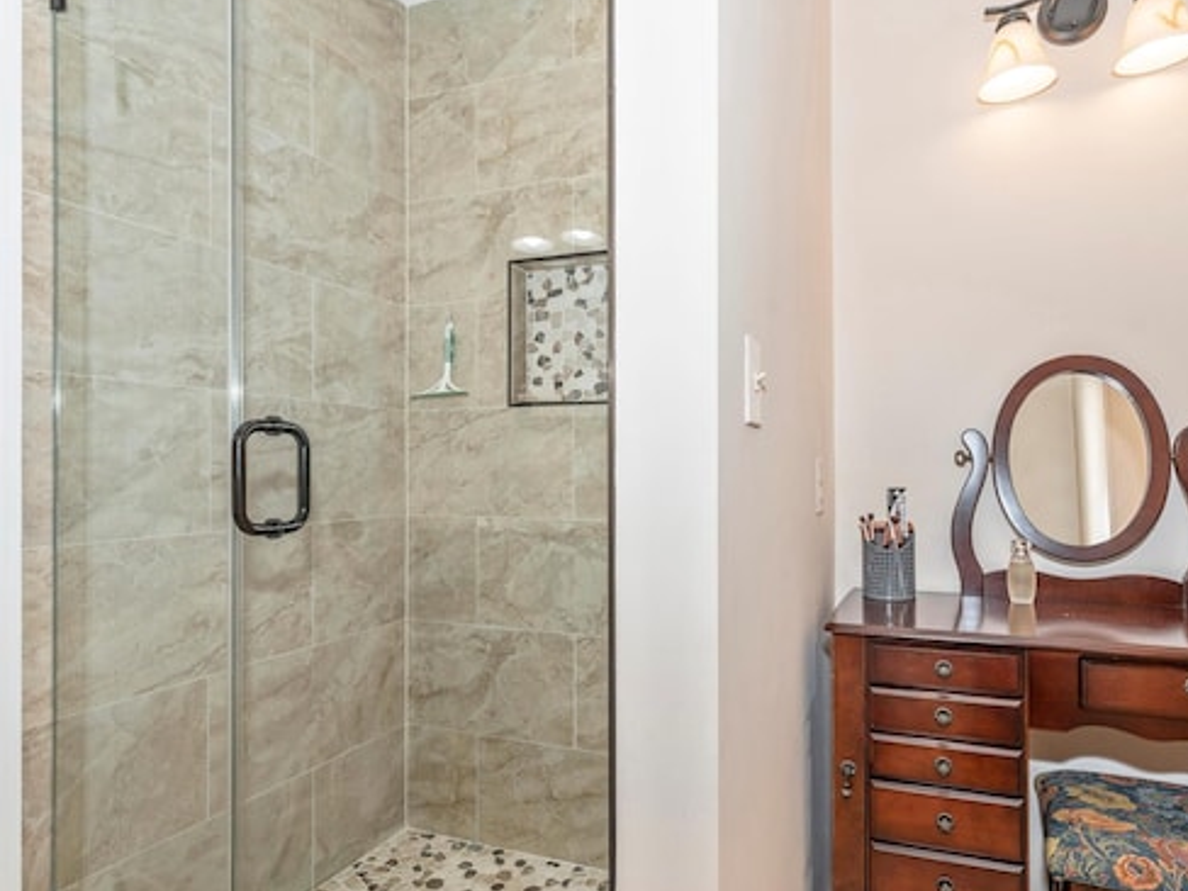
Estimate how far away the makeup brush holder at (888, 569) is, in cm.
171.2
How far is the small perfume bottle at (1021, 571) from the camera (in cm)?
168.8
